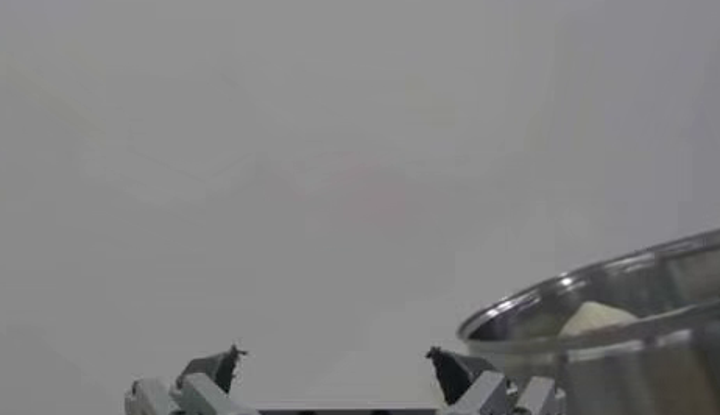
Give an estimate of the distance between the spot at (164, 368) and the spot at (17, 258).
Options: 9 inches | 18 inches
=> 9 inches
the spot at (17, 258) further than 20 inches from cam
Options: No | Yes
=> Yes
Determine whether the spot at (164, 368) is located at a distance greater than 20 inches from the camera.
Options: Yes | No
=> Yes
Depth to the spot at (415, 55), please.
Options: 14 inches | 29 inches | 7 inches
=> 29 inches
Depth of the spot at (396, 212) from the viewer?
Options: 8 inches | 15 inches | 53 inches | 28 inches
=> 28 inches
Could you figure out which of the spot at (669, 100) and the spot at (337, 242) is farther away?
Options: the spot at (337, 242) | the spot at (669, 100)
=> the spot at (669, 100)
